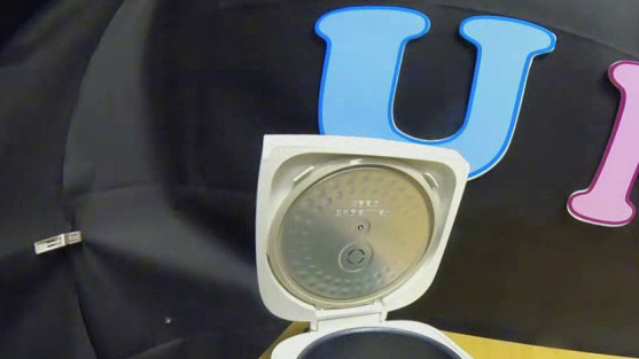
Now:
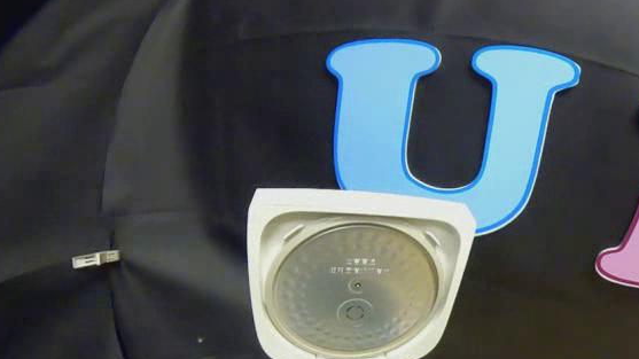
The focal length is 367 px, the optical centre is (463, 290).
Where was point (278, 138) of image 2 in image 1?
[257, 102]
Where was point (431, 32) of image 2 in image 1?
[422, 2]
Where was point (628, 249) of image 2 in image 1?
[595, 191]
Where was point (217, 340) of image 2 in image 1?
[185, 318]
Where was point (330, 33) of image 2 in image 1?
[320, 0]
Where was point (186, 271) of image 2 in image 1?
[152, 247]
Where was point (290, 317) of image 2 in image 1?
[293, 265]
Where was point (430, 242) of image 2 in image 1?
[429, 183]
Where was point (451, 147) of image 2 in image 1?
[435, 104]
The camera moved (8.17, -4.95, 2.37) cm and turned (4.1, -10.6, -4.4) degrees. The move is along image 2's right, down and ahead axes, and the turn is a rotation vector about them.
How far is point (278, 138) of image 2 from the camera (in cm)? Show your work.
Same point in image 1: (257, 102)
Lens distortion: too large to triangulate
Estimated depth ≈ 47.5 cm
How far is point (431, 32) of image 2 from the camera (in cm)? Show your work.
Same point in image 1: (422, 2)
Lens distortion: too large to triangulate
Estimated depth ≈ 35.5 cm
